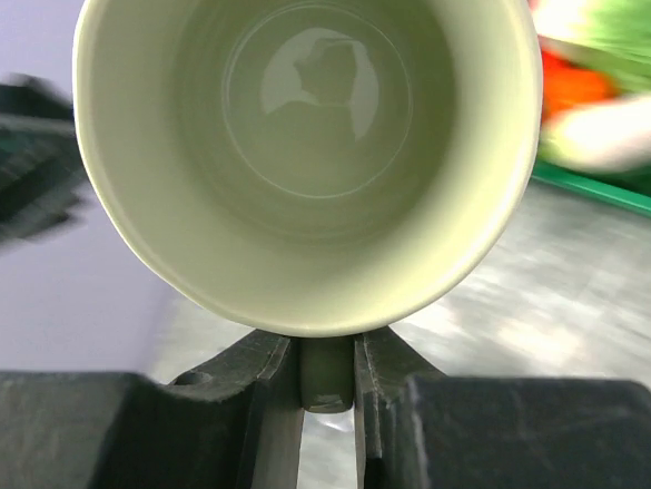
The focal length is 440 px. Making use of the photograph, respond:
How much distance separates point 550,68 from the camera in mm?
459

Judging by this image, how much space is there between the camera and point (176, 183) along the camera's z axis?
0.114m

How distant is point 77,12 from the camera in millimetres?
717

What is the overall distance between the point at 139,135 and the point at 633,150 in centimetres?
38.8

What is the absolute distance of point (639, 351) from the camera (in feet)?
1.185

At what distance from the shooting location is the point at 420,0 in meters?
0.106

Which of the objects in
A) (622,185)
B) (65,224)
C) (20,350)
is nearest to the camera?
(65,224)

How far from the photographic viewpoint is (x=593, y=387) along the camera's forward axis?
0.108 ft

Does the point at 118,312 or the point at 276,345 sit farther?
the point at 118,312

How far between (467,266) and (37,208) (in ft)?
0.740

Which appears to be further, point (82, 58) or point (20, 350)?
point (20, 350)

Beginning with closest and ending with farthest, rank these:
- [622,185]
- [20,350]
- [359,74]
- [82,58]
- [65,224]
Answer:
[82,58]
[359,74]
[65,224]
[622,185]
[20,350]

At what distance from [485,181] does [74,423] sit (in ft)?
0.278

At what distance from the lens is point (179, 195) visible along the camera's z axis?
4.47 inches

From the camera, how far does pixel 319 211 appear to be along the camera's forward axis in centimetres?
15.2

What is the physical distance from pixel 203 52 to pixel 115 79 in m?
0.039

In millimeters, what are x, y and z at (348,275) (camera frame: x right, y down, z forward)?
(6, 8, 115)

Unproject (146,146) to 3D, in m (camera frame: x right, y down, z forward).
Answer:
(-0.042, -0.023, 0.104)

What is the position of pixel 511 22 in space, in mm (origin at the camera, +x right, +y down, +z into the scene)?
(34, -41, 78)

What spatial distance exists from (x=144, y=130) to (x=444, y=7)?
0.075 m

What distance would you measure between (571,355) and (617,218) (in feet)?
0.455

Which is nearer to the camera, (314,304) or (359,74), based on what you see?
(314,304)

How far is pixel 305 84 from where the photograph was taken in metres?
0.151
